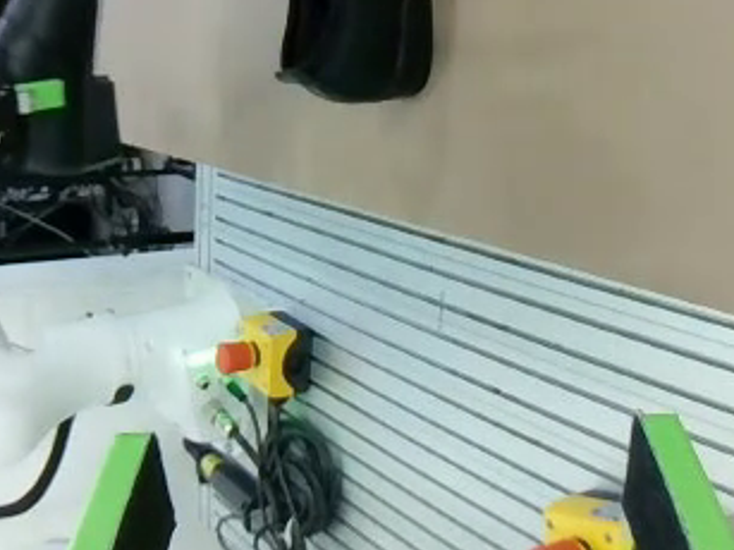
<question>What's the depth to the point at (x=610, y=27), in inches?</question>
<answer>17.9 in.</answer>
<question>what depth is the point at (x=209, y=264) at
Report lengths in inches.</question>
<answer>47.1 in.</answer>
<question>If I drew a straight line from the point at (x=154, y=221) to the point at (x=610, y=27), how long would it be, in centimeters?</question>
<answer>311.2 cm.</answer>
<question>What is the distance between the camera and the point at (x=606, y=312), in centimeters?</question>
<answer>65.3 cm.</answer>
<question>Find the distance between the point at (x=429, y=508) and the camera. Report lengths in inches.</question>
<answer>34.3 in.</answer>
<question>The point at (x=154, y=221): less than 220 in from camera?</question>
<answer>Yes.</answer>
